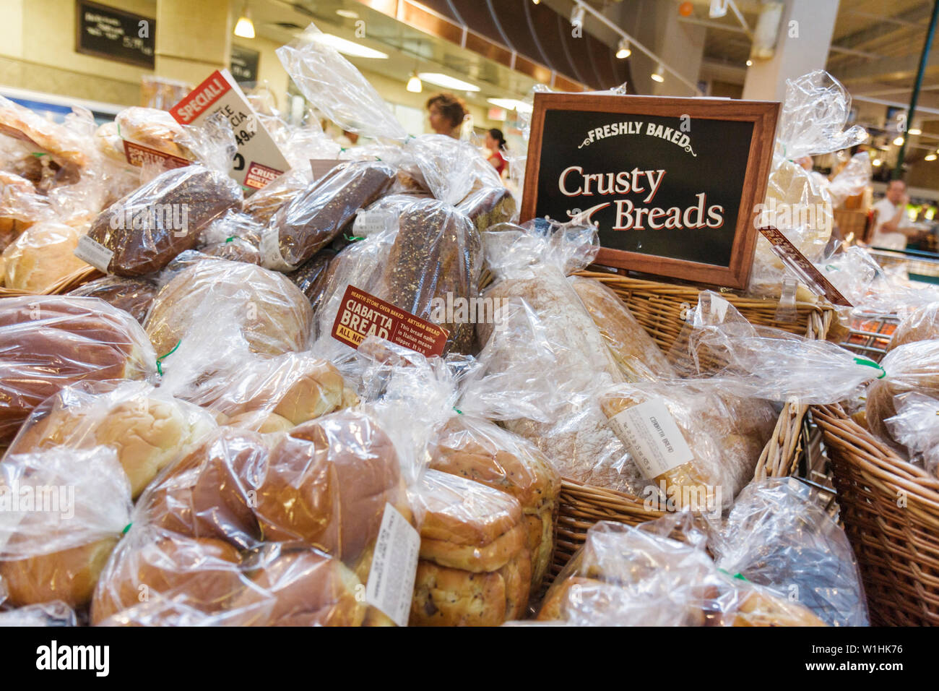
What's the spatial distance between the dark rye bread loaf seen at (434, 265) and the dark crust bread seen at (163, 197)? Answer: 38.9 centimetres
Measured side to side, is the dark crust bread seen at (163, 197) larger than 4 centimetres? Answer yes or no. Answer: yes
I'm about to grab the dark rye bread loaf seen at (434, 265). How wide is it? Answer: 12.1 centimetres
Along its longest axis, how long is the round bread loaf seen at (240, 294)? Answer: 18.2 centimetres
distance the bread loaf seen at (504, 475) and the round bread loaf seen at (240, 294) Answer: 39.4 centimetres
